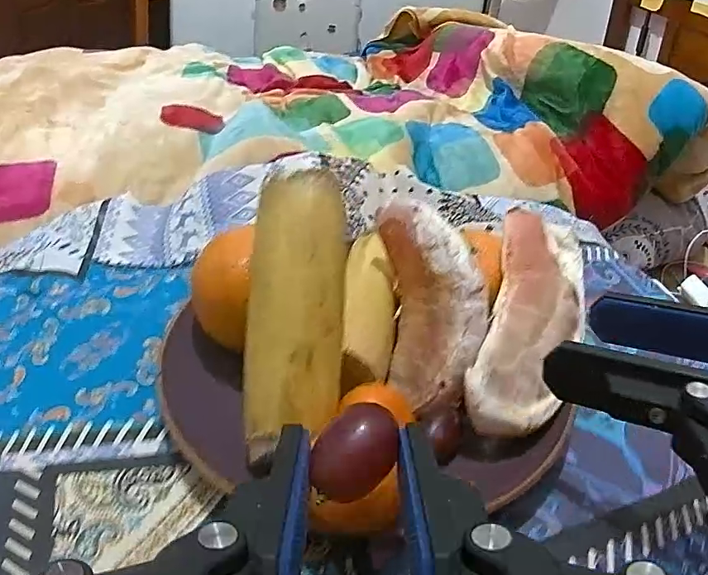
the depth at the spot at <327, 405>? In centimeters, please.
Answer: Roughly 17.1 cm from the viewpoint.
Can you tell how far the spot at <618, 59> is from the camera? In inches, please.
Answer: Maybe 24.5 in.
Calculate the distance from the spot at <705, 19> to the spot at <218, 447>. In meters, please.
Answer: About 1.623 m apart.
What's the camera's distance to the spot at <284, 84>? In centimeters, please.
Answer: About 87.0 cm from the camera.
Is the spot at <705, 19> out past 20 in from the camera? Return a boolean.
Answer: true
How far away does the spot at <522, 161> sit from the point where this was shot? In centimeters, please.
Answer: The spot at <522, 161> sits about 60.2 cm away.
